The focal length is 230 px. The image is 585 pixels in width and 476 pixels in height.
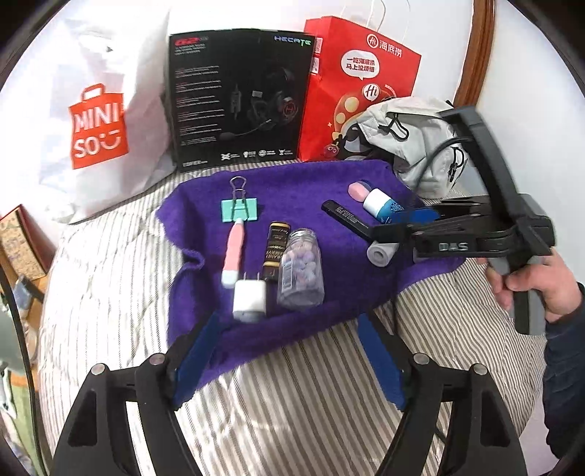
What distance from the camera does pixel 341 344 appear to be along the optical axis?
0.19 m

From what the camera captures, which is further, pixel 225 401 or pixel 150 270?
pixel 150 270

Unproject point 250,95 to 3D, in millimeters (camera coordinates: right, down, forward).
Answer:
(-57, -234, 268)

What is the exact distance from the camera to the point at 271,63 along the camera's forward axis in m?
0.24

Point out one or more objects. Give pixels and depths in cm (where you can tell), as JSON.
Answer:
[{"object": "white bag", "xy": [99, 125]}, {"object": "black box", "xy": [241, 99], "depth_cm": 26.9}]

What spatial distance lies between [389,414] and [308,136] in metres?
0.41

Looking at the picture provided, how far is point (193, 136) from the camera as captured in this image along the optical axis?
0.29 meters

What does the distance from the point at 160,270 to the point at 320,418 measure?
214mm

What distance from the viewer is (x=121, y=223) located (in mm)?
251

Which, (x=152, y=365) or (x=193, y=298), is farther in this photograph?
(x=193, y=298)

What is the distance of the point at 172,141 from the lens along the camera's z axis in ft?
0.94

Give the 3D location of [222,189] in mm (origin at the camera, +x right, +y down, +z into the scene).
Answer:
(-86, -84, 275)

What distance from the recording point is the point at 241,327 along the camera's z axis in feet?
0.51

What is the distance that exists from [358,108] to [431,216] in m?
0.24

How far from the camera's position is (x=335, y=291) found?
22.1 centimetres

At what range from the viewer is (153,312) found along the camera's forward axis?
0.19 metres

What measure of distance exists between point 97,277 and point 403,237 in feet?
1.09

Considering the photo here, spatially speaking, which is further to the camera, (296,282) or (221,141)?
(221,141)
